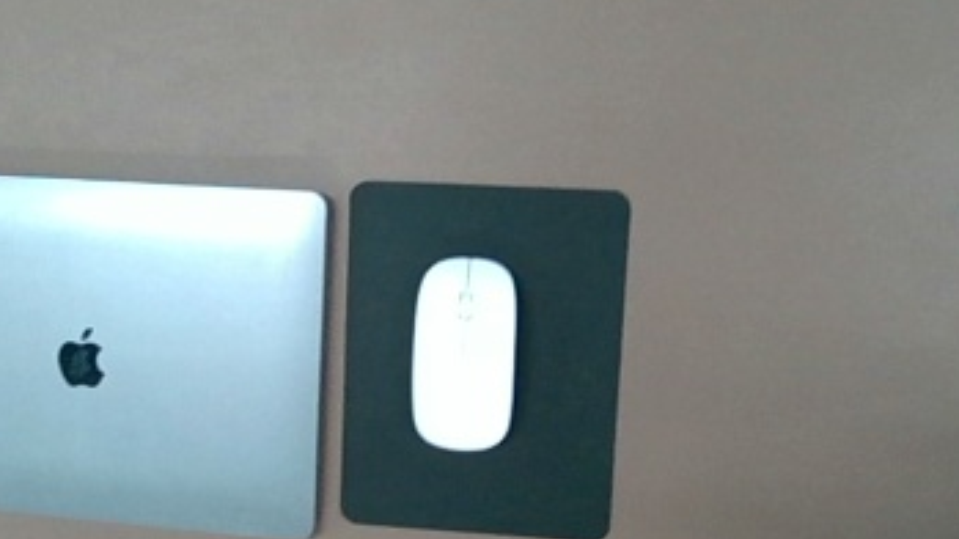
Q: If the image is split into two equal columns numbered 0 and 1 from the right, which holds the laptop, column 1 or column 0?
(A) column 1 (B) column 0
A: (A) column 1
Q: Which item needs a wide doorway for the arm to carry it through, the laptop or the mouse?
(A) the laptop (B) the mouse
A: (A) the laptop
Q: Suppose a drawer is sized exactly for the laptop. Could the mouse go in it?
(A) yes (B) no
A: (A) yes
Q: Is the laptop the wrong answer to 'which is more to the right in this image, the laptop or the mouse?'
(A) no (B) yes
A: (B) yes
